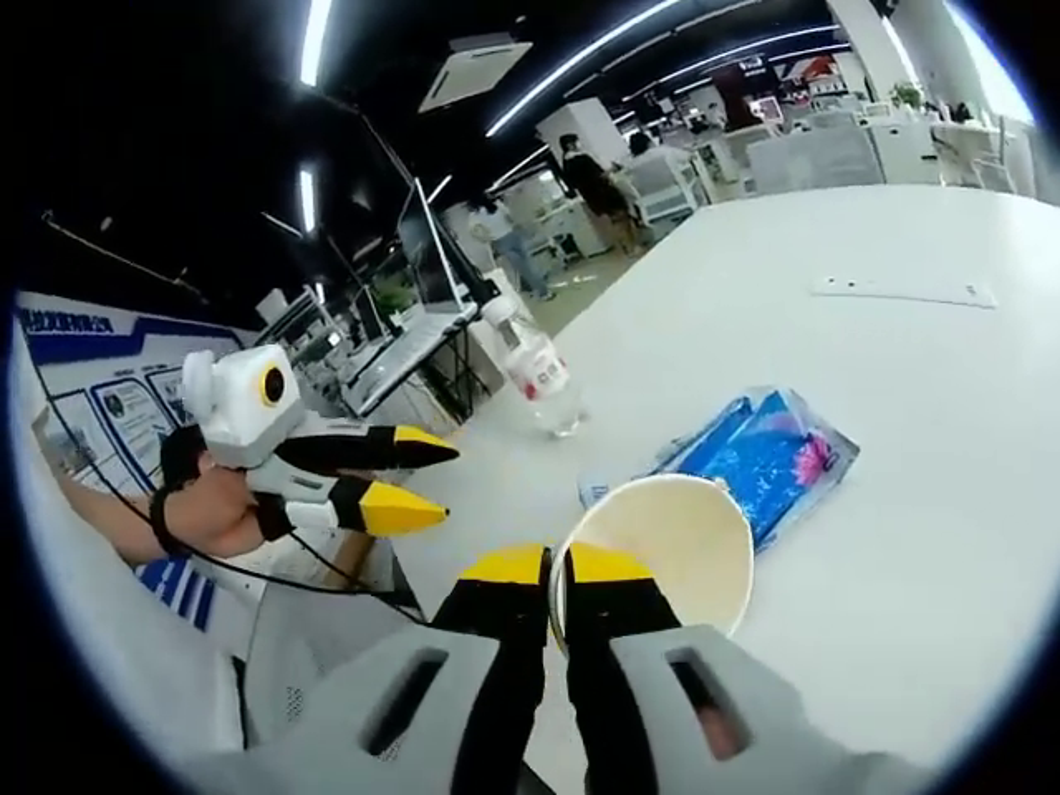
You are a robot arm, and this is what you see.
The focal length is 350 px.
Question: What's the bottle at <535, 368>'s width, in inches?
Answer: 2.2 inches wide.

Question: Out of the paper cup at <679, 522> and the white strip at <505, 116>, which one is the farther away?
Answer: The farther one is the white strip.

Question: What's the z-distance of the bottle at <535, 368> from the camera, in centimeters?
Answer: 36.2 centimeters from the camera.

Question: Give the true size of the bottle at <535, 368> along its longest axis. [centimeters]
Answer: Roughly 17.3 centimeters at its longest.

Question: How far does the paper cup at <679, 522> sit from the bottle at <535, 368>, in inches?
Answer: approx 10.6 inches

